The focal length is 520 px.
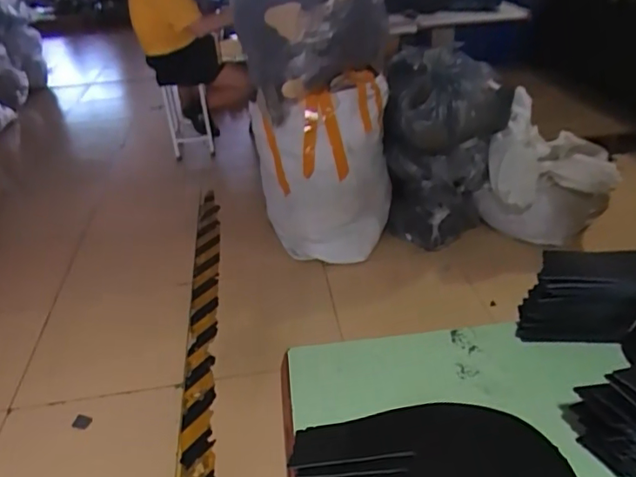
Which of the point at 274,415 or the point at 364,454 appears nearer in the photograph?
the point at 364,454

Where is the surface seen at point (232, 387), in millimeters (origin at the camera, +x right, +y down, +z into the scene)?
(-252, 440, 1549)

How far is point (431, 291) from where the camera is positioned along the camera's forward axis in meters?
1.930

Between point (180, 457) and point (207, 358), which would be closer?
point (180, 457)

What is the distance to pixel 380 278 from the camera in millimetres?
1943

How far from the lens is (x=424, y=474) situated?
1.596 feet

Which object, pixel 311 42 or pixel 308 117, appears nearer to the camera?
pixel 311 42

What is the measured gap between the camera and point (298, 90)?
164.6 cm

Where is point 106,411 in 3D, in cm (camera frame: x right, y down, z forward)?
(-59.9, 48.9, 148.7)

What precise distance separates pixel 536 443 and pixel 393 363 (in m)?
0.169

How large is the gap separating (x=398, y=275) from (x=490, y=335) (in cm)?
130.4

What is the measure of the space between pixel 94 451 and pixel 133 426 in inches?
4.81

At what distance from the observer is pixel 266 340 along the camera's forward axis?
1.748m

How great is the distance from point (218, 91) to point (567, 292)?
7.681 feet

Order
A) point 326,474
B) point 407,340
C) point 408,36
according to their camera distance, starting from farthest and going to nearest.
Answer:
point 408,36, point 407,340, point 326,474

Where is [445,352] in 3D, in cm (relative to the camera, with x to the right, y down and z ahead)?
(14.9, 13.4, 61.7)

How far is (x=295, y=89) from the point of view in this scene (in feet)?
5.392

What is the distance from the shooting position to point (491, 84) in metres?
1.787

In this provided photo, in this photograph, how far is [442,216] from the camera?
1915 millimetres

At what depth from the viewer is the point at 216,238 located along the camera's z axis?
6.985 feet

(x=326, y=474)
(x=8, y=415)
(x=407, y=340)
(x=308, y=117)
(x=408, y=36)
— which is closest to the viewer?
(x=326, y=474)

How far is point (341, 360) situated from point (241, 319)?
138.0cm

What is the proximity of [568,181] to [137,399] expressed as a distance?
1.616 metres
